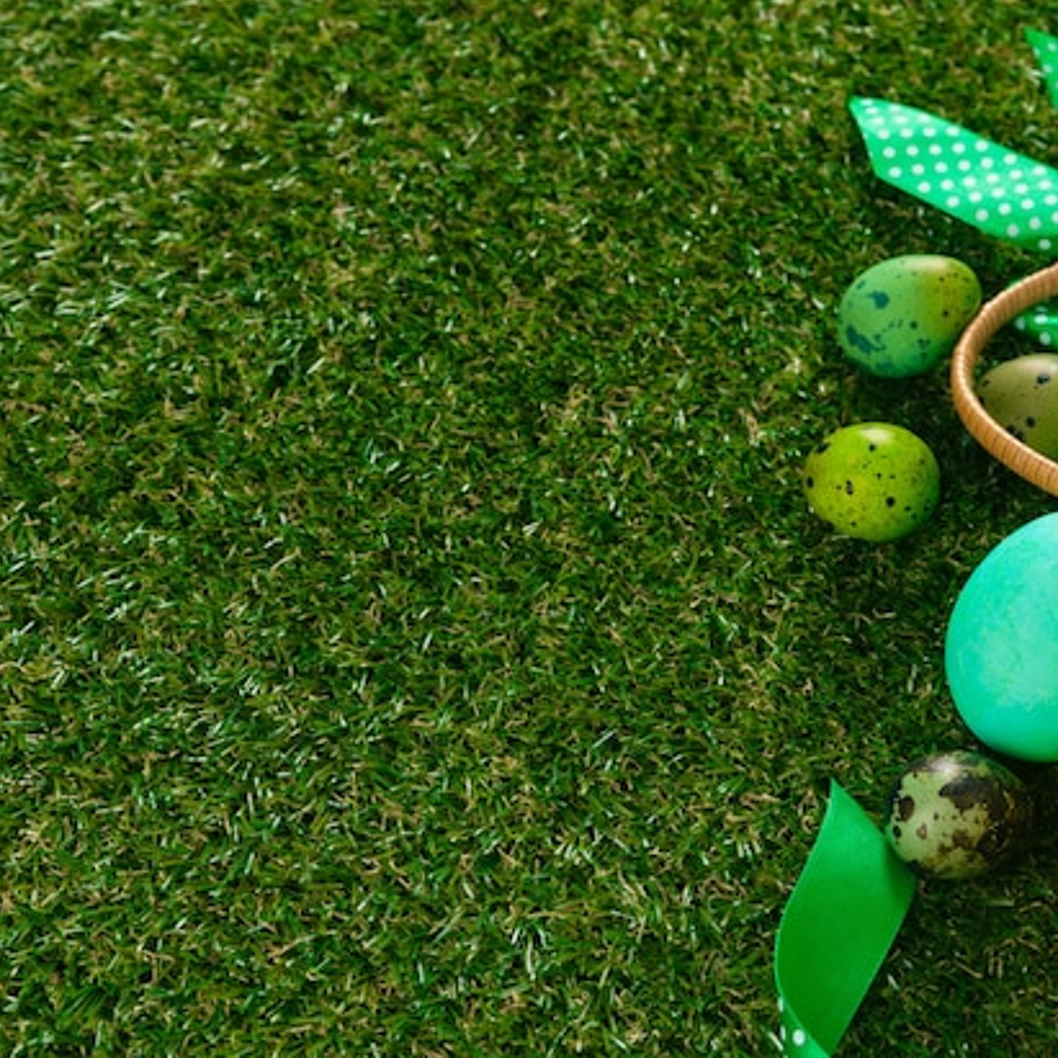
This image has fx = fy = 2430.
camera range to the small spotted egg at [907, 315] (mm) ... 570
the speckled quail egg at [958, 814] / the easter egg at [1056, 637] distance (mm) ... 44
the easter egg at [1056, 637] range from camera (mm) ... 512
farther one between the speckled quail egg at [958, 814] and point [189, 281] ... point [189, 281]
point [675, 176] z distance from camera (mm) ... 620
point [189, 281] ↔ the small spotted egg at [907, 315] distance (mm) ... 181
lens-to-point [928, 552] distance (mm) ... 570
